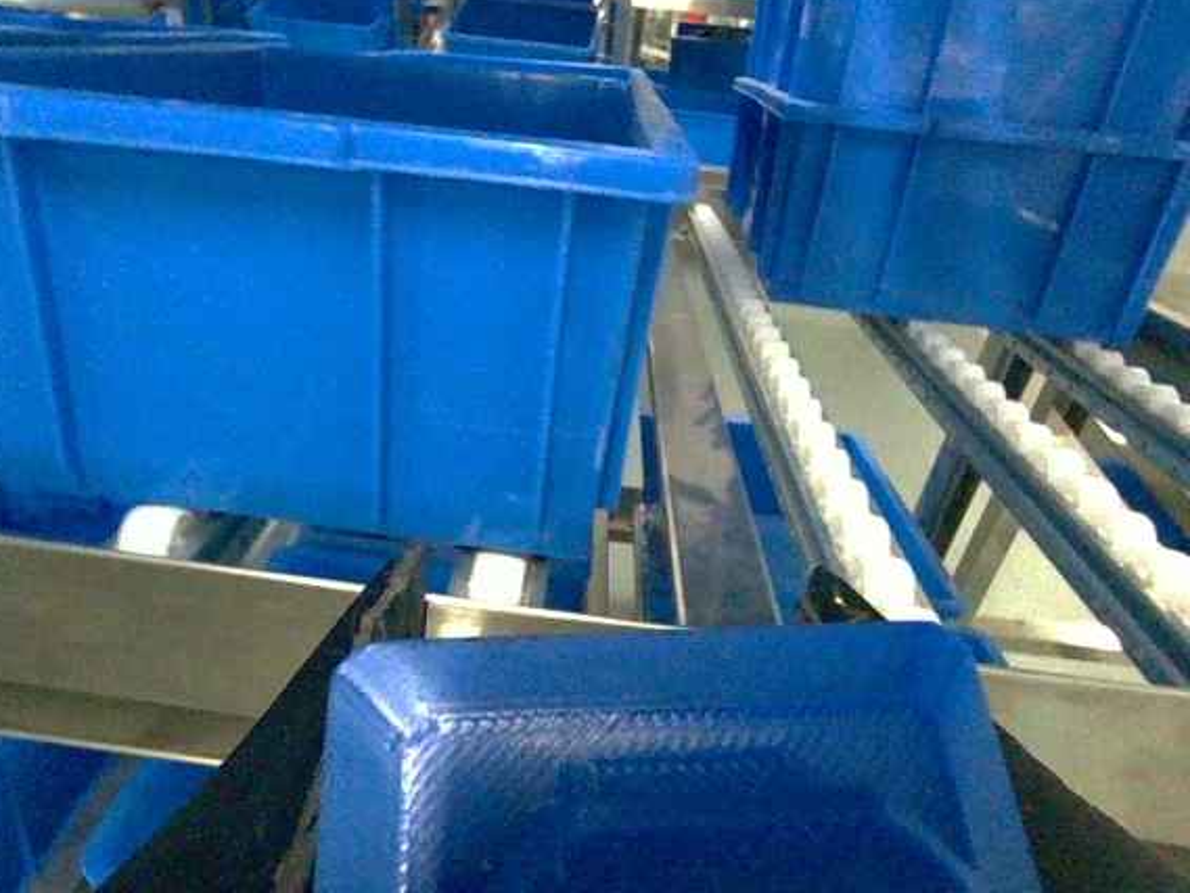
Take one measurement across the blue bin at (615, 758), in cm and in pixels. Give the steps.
True span: about 4.9 cm
Opposite edges: (325, 758), (1000, 758)
Apparent span = 1000 - 325 = 675 px
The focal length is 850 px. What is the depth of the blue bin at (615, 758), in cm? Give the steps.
Distance from the camera = focal length * true span / apparent span = 850 * 4.9 / 675 = 6.2 cm
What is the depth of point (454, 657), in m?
0.063
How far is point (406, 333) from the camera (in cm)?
31.0
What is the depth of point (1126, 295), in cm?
69.9
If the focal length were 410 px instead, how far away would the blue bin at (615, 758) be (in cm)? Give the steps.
Distance from the camera = focal length * true span / apparent span = 410 * 4.9 / 675 = 3.0 cm
